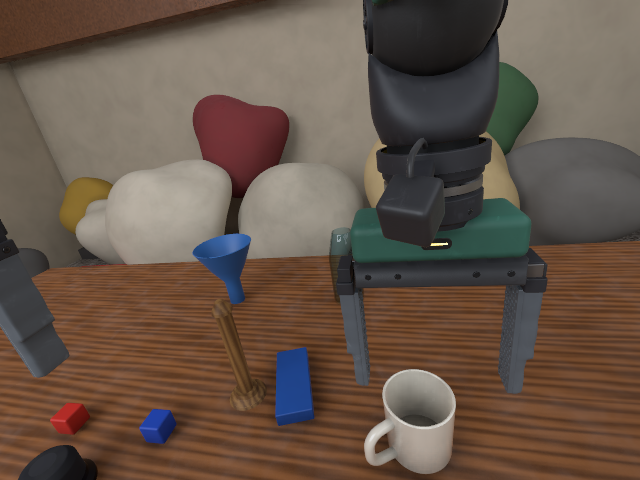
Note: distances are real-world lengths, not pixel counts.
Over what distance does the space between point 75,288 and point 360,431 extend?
36.38 inches

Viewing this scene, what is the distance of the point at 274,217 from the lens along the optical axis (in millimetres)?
2109

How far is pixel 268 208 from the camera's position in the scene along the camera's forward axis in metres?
2.115

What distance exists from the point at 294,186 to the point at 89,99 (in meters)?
2.413

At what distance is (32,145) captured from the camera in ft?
10.230

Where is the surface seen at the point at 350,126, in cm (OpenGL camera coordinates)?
(25.8, 96.1, -264.9)

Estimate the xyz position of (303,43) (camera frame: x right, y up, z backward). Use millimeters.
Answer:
(-130, 1545, -2461)

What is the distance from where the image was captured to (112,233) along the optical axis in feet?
7.192

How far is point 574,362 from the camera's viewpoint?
0.444m

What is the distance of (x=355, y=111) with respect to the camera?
102.13 inches

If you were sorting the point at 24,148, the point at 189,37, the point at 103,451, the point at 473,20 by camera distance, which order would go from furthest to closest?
the point at 24,148, the point at 189,37, the point at 103,451, the point at 473,20

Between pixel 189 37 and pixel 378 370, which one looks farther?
pixel 189 37

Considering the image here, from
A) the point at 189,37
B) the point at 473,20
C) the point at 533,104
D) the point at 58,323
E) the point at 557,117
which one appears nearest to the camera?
the point at 473,20

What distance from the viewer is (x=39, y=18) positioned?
8.205 ft

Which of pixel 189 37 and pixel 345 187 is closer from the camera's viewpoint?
pixel 345 187

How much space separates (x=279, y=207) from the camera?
6.843 feet

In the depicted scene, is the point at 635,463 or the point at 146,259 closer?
the point at 635,463

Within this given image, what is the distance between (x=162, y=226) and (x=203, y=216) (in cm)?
27.3

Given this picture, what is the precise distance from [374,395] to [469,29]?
432 millimetres

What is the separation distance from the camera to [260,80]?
8.622ft

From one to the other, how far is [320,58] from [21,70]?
288.5 cm

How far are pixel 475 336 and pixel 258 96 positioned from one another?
2.691 metres

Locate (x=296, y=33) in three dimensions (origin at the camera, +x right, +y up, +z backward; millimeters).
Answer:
(-183, 1611, -2441)
